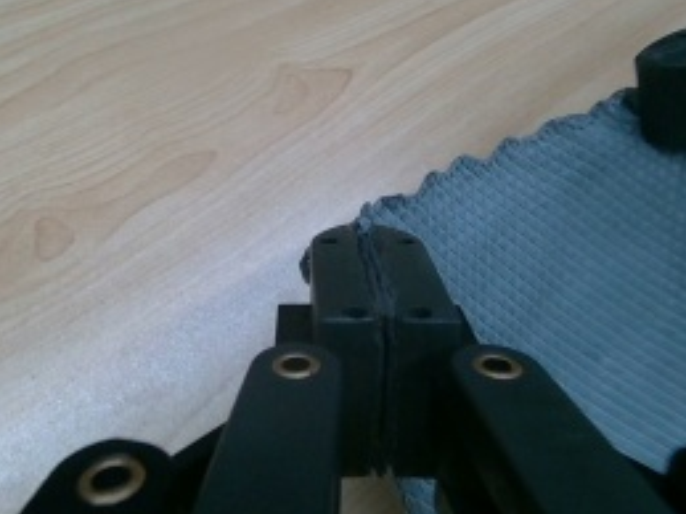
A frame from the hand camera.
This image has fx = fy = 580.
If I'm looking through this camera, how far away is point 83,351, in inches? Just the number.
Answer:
6
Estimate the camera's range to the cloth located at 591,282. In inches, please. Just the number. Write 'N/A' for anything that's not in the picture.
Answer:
5
